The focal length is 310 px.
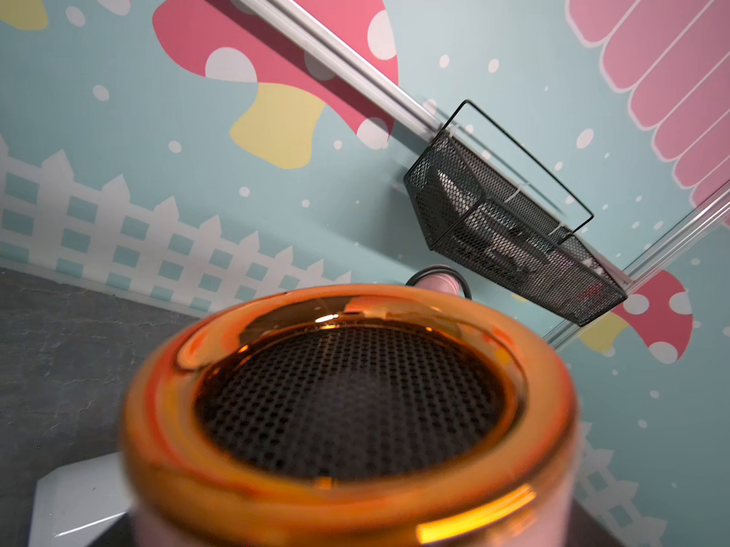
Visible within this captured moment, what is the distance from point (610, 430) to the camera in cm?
72.4

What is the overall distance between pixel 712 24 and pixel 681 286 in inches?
18.79

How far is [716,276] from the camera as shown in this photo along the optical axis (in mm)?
664

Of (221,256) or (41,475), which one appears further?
(221,256)

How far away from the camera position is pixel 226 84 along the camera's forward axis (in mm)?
353

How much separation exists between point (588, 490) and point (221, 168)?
3.193 ft

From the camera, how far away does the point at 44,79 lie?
0.307 meters

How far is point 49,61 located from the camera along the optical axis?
301 millimetres

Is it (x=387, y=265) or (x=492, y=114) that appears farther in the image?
(x=387, y=265)

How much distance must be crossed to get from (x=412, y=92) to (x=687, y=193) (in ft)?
2.208

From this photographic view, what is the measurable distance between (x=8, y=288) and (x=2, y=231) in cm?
7.9

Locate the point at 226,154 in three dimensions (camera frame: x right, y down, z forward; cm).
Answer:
(-18.6, -15.0, 39.7)

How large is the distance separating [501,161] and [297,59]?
354mm

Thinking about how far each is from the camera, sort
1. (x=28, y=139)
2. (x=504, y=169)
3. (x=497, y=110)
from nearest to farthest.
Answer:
1. (x=28, y=139)
2. (x=497, y=110)
3. (x=504, y=169)

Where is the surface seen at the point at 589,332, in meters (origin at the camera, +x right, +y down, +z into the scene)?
(0.578, 0.142, 0.816)

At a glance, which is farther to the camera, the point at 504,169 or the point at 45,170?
the point at 504,169

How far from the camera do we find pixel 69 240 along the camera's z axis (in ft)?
1.329

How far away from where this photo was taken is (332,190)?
46.7 cm

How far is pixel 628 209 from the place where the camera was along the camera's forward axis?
0.659 metres

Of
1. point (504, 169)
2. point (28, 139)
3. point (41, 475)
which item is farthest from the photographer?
point (504, 169)

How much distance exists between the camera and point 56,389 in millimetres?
319

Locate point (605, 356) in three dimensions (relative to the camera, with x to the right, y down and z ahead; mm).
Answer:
(585, 188, 775)

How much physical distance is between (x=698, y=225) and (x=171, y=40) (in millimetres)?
1026
